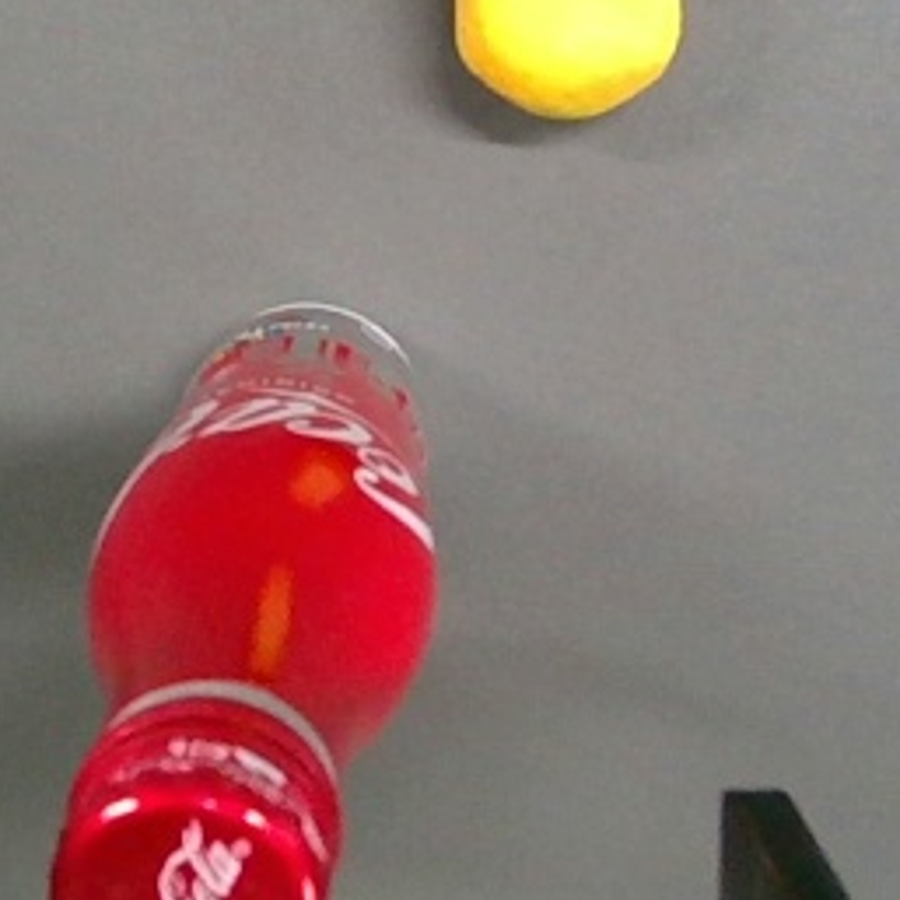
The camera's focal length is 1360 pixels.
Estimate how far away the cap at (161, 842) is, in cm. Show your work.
Physical span ≈ 2.5 cm
Opposite edges: (67, 820), (326, 882)
Span in the image = √((326 − 67)² + (882 − 820)²) = 266 px
Distance from the camera = focal length × physical span / span in the image = 1360 × 2.5 / 266 = 12.8 cm
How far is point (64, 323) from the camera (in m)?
0.301
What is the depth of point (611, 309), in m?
0.303
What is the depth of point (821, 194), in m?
0.299
